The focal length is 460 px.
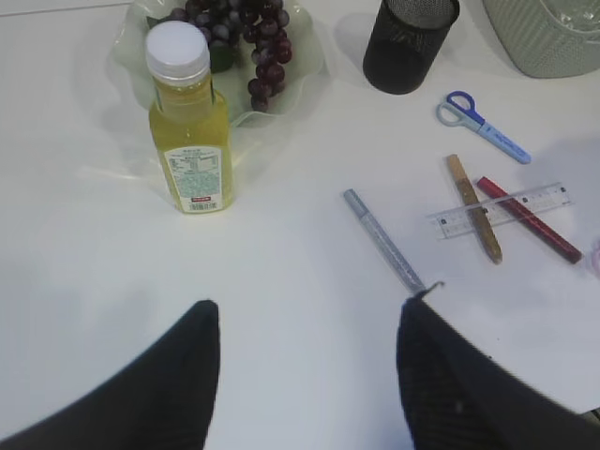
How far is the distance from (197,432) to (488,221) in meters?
0.45

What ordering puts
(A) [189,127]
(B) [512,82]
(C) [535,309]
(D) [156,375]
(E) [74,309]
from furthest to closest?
(B) [512,82], (C) [535,309], (E) [74,309], (A) [189,127], (D) [156,375]

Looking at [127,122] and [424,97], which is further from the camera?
[424,97]

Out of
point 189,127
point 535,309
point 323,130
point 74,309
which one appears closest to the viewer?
point 189,127

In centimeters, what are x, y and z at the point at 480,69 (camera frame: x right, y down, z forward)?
(22.8, -17.8, 59.1)

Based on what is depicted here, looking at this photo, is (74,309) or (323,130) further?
(323,130)

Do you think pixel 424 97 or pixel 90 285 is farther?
pixel 424 97

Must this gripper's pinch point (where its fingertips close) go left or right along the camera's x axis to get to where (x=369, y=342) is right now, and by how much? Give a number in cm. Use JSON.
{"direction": "right", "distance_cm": 6.2}

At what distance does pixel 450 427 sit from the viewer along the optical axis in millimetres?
84

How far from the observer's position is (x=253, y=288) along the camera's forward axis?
0.44m

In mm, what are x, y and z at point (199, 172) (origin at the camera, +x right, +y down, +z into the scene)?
(-84, -31, 382)

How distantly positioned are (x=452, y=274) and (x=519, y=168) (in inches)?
6.44

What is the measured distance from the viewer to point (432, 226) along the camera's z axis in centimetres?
48.9

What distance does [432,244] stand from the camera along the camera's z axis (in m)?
0.48

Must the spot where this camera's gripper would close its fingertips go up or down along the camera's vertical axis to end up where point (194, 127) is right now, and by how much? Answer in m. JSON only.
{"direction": "up", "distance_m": 0.092}

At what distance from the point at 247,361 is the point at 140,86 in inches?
11.83

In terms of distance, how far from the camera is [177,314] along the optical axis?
1.377ft

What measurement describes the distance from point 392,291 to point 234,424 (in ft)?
0.62

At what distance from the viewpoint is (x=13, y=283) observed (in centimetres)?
41.4

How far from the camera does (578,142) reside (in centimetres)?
55.9

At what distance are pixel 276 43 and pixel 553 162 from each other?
1.138 feet

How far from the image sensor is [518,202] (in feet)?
1.65

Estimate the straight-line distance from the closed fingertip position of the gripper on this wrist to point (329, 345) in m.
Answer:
0.32

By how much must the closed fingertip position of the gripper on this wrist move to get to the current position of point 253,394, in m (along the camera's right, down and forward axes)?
(-0.043, 0.127, 0.280)

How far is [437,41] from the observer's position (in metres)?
0.49

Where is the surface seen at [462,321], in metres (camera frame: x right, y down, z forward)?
(0.157, 0.108, 0.450)

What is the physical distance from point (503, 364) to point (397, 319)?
0.11 m
